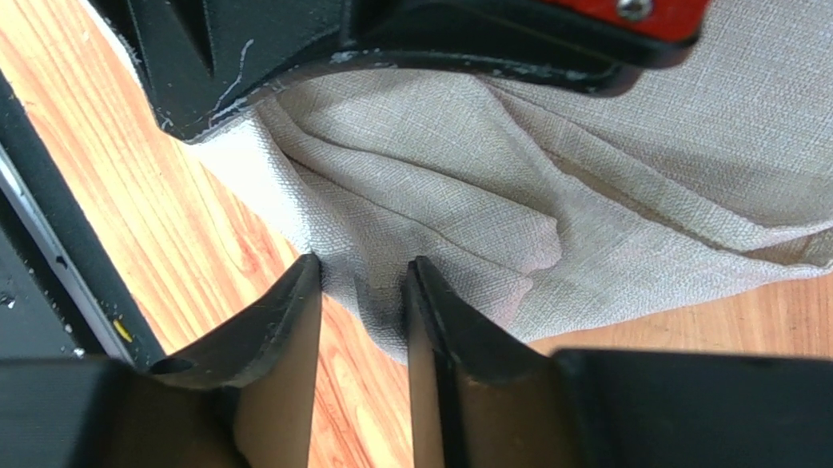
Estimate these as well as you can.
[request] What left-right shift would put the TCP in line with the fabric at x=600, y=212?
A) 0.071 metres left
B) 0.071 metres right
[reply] B
